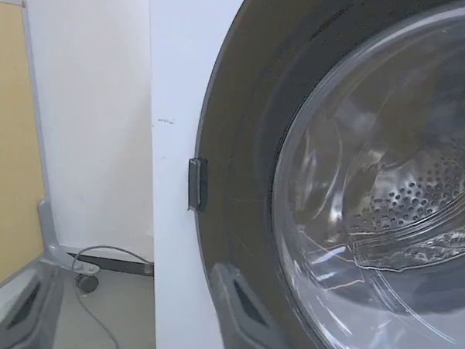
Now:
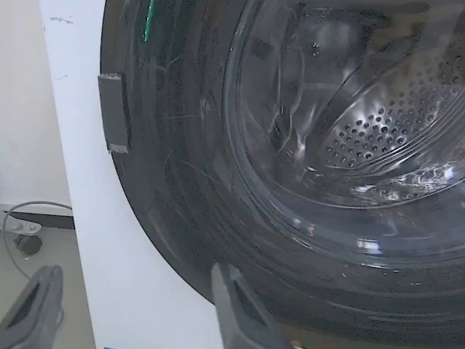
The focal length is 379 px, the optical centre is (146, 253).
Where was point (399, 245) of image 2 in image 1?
[424, 297]
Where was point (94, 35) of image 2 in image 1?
[187, 131]
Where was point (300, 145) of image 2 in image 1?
[334, 213]
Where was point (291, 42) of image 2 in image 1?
[334, 139]
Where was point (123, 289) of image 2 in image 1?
[188, 322]
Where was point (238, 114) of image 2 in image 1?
[292, 188]
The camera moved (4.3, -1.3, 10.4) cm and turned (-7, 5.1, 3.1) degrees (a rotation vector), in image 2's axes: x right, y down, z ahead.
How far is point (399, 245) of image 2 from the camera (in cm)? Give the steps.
Match in image 1: (424, 297)
Lens distortion: too large to triangulate
Depth by eye ≈ 36.2 cm
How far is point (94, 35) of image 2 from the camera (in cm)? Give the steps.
Match in image 1: (187, 131)
Lens distortion: small
Corrected for the turn = (187, 131) rotated by (7, -5.1, -3.1) degrees = (146, 77)
Disparity in x = 146 - 94 = 52 px
Pixels from centre = 146 - 146 = 0 px
Depth = (focal length × move right - pixels from centre × move ahead) / disparity = (379 × 4.3 - 0 × 10.4) / 52 = (1629.7 - 0) / 52 = 1629.7 / 52 = 31.3 cm
